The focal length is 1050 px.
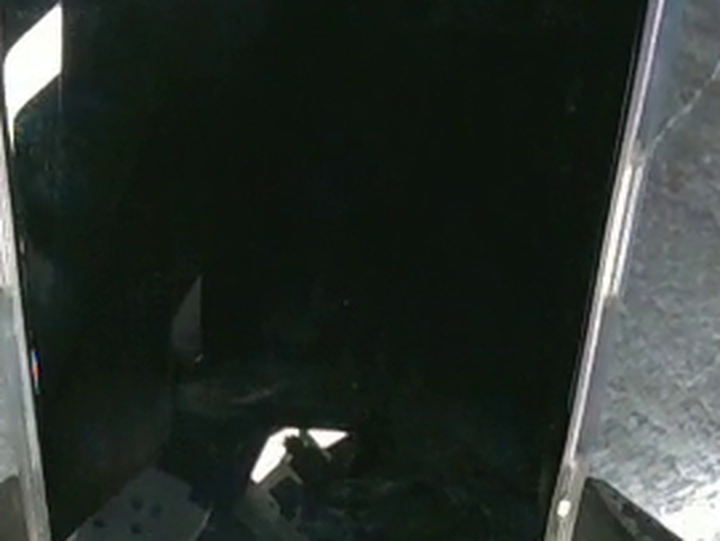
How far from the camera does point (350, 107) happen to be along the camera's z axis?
0.382 feet

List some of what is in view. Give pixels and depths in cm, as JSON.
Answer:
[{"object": "phone", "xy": [302, 187], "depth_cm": 12.0}]

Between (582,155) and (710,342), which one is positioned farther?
(710,342)

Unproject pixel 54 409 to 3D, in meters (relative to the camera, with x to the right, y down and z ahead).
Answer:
(-0.039, 0.018, 0.133)

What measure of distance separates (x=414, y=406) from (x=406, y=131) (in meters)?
0.036

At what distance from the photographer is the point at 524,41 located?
4.48 inches

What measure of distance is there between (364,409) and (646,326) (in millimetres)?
40

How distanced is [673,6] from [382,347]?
51 millimetres

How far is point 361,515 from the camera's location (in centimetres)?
13.9

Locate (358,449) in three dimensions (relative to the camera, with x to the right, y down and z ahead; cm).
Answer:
(0.0, 2.3, 13.5)

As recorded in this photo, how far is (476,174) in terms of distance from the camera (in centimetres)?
12.0

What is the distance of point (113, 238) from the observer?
12.3cm

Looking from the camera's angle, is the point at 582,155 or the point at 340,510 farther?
the point at 340,510

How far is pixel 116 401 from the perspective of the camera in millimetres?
132

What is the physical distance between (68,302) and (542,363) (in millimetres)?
58

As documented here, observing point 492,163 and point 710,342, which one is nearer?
point 492,163

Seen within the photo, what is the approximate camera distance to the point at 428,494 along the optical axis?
0.138 m

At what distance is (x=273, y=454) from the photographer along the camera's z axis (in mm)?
135
